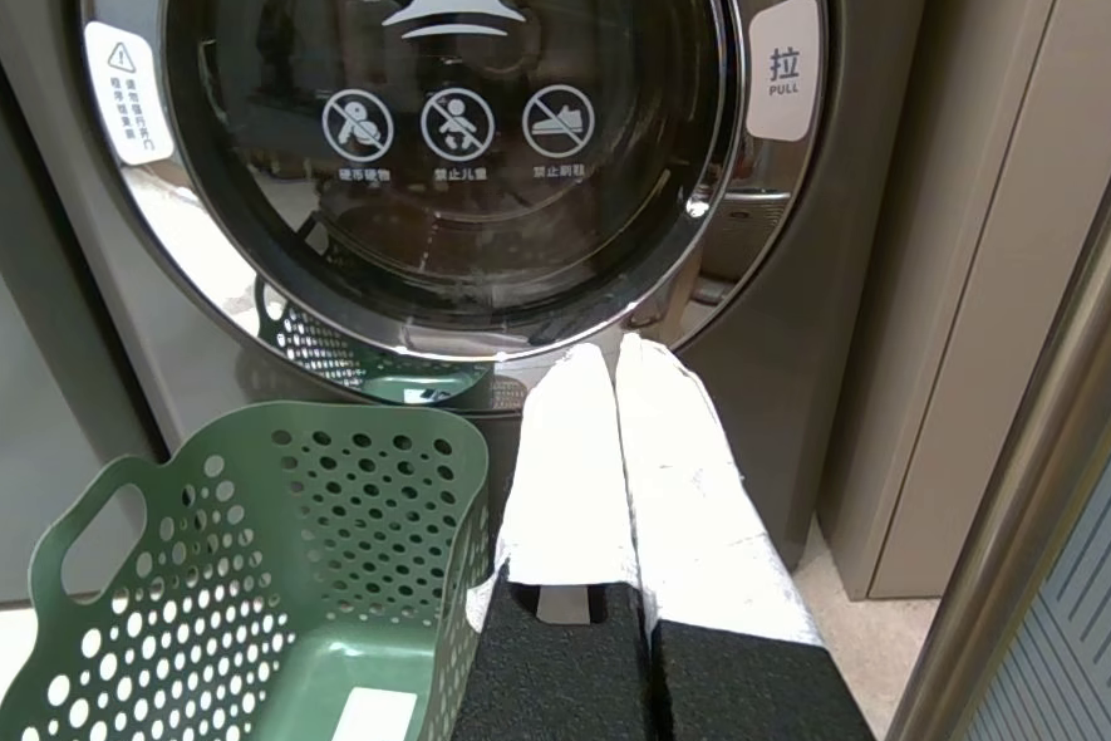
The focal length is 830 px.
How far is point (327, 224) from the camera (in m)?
0.653
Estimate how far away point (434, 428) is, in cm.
74.4
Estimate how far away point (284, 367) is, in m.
0.732
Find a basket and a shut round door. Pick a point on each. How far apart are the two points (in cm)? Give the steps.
Basket: at (242, 623), depth ≈ 80.5 cm
Shut round door: at (453, 133), depth ≈ 60.7 cm
Offset across the image ≈ 47.2 cm
Depth offset = 80.5 - 60.7 = 19.8 cm
Distance = √(offset across the image² + depth offset²) = √(47.2² + 19.8²) = 51.2 cm
